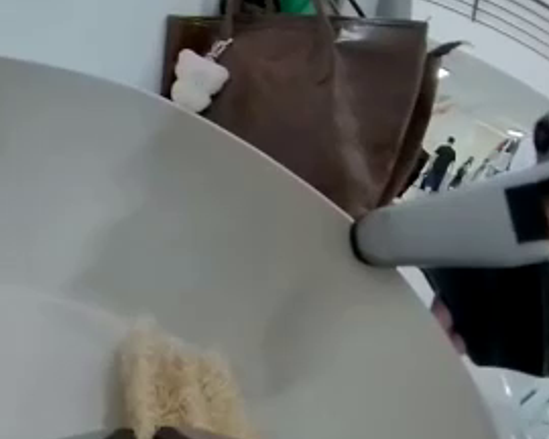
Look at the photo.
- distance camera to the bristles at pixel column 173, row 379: 11.0 centimetres
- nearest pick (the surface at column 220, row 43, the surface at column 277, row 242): the surface at column 277, row 242
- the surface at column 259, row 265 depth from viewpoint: 14.7 centimetres
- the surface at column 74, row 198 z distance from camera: 12.1 centimetres
